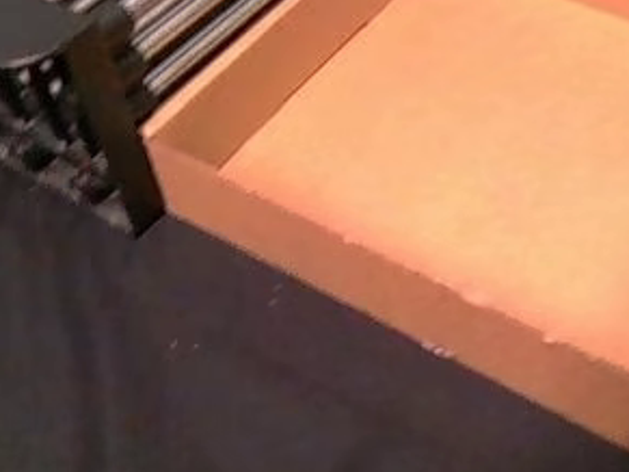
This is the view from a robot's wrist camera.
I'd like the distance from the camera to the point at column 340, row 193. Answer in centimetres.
31.8
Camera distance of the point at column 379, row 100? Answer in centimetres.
34.9
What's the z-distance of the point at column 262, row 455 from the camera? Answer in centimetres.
25.4
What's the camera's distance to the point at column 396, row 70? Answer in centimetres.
36.1
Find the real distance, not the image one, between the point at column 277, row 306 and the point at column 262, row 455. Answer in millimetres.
54
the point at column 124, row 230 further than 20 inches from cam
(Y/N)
N.
